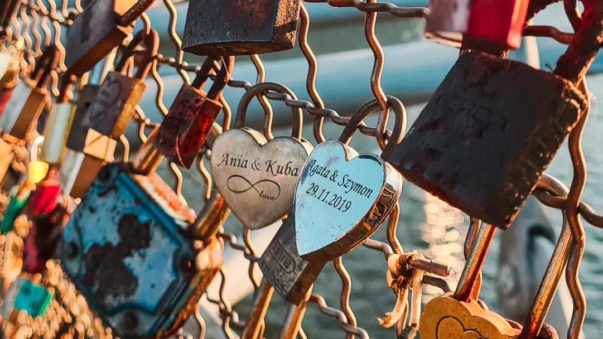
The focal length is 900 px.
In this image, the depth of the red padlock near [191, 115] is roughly 29.7 centimeters.
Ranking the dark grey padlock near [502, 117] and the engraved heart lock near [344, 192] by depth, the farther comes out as the engraved heart lock.
